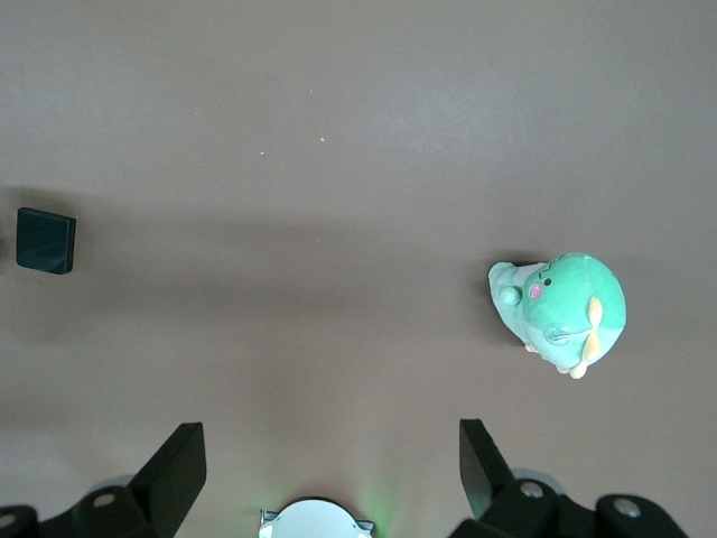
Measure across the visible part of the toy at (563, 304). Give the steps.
Physical size ≈ 13.4 cm
Edge pixels: (525, 266), (608, 350)
Apparent size = √((608 - 525)² + (350 - 266)²) = 118 px
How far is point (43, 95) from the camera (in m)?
0.574
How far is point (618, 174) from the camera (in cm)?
56.9
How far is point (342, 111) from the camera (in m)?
0.564
